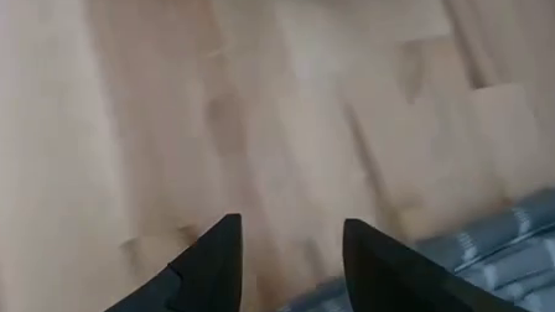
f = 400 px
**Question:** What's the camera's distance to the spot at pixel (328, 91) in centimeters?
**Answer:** It's about 18.6 cm away.

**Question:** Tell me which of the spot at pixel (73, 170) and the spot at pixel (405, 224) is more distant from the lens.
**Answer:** It's the spot at pixel (405, 224).

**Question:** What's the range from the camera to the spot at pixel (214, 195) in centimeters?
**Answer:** The depth is 16.2 cm.

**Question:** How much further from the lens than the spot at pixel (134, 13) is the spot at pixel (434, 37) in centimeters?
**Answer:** About 3.9 cm further away.

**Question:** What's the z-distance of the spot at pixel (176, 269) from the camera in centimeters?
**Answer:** About 7.2 cm from the camera.

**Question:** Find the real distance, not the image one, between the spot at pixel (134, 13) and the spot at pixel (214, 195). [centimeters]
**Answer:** It's about 8.5 cm.

